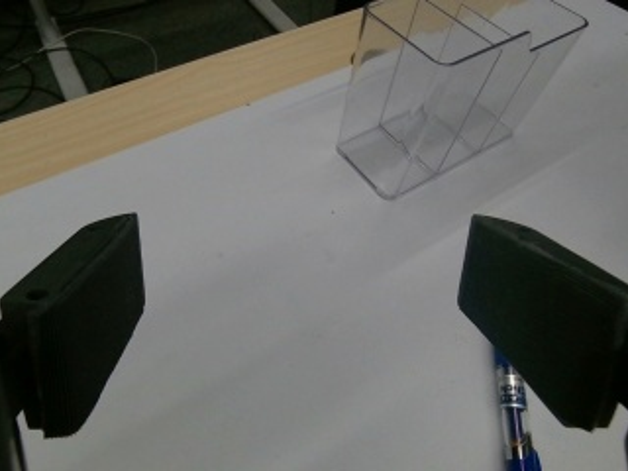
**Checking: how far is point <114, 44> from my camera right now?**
1362 mm.

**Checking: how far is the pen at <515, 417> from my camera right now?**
211 mm.

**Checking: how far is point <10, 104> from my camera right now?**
1151 mm.

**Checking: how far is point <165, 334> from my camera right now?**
218 mm.

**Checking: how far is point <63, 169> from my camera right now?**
296 mm.

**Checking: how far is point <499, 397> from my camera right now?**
220 mm.

